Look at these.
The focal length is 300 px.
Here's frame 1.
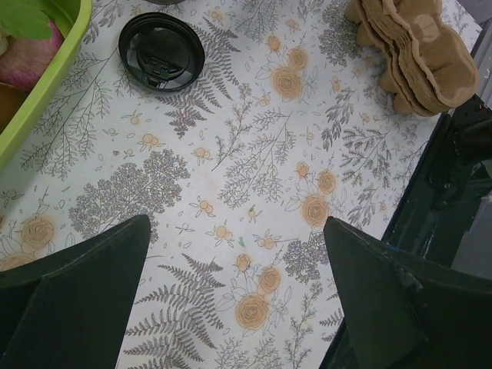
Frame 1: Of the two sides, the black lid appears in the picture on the left.
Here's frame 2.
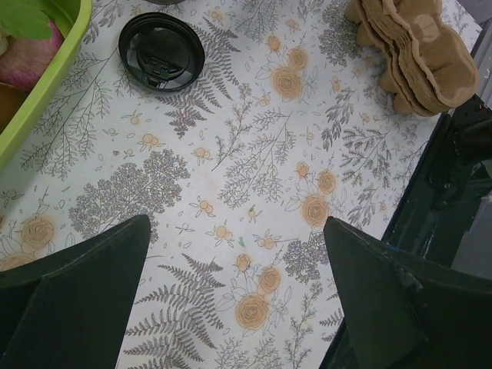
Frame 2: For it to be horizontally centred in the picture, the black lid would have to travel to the right.
